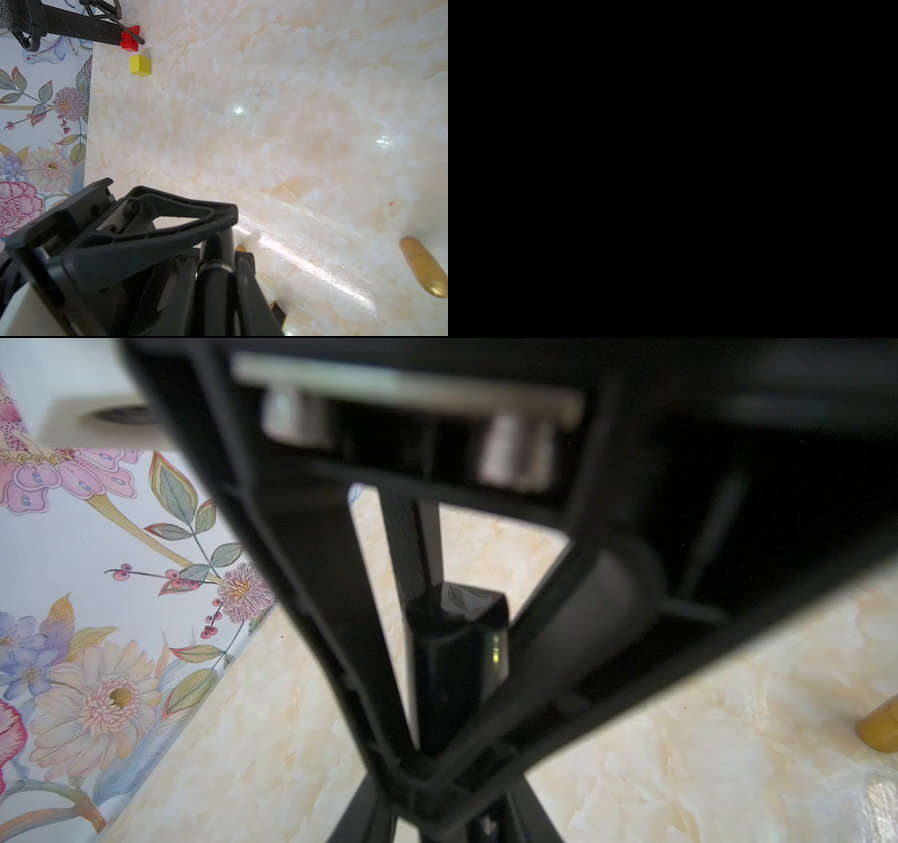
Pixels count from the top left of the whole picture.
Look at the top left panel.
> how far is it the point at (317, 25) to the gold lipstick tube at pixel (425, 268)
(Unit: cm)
Approx. 24.5 cm.
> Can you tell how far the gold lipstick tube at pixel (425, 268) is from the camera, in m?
Approx. 0.160 m.
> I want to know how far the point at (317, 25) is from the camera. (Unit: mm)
Approx. 231 mm.
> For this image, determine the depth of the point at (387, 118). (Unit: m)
Approx. 0.206 m.
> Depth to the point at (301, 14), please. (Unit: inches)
Approx. 9.4 in.
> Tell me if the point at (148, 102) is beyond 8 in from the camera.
Yes.
